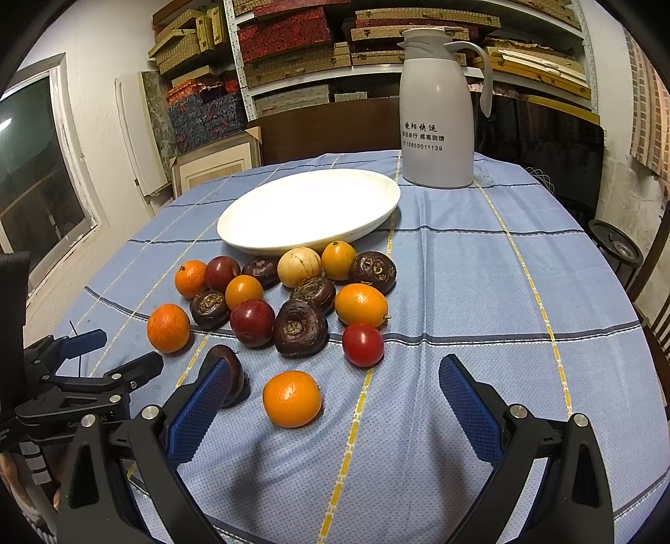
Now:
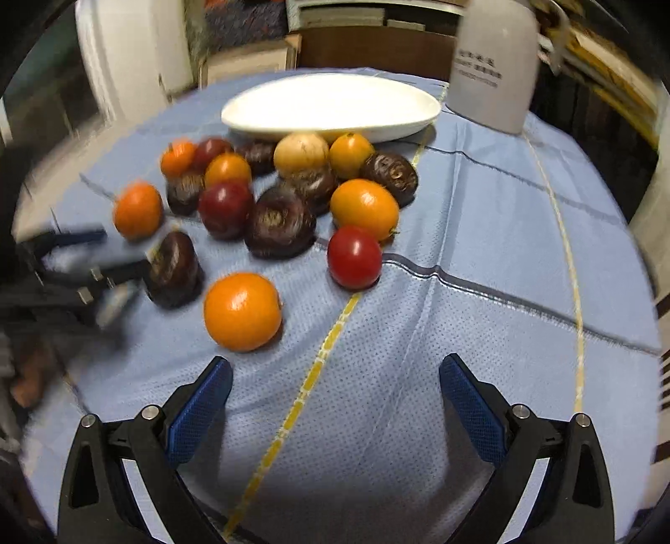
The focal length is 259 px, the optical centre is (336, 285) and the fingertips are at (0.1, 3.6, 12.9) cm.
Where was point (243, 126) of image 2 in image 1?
[246, 247]
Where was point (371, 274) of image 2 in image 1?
[378, 354]
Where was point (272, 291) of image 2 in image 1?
[312, 381]
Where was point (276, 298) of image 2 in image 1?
[316, 385]
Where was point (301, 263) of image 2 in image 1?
[323, 356]
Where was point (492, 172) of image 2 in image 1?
[453, 235]
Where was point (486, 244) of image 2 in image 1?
[459, 301]
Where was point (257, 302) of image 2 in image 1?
[303, 390]
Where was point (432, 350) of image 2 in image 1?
[435, 393]
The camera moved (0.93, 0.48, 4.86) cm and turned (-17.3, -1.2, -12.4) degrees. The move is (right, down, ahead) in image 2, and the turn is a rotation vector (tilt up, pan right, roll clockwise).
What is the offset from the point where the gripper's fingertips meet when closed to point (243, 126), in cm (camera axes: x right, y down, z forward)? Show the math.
Match in image 1: (246, 247)
Lens distortion: too large to triangulate
Depth by eye ~ 18.9 cm
Right of the camera ~ -8.3 cm
Down from the camera ~ -14.3 cm
From the fingertips = (right, down, depth) - fingertips = (-8.3, -14.3, 18.9) - (0.1, 3.6, 12.9) = (-8.4, -17.9, 6.0) cm
Between the fingers? no
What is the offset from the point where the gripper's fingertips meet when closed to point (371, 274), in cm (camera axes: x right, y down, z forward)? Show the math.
Match in image 1: (378, 354)
Lens distortion: small
With the camera's turn undone = (378, 354) rotated by (17.3, 1.2, 12.4) degrees = (375, 283)
Disparity in y = 283 - 274 = 9 px, too small to triangulate
Depth by eye ~ 12.4 cm
Right of the camera = (x - centre x) * depth / focal length = (371 - 336) * 12.4 / 259 = 1.7 cm
Down from the camera = (y - centre y) * depth / focal length = (274 - 285) * 12.4 / 259 = -0.5 cm
From the fingertips = (right, down, depth) - fingertips = (1.7, -0.5, 12.4) - (0.1, 3.6, 12.9) = (1.6, -4.1, -0.5) cm
Between the fingers? no
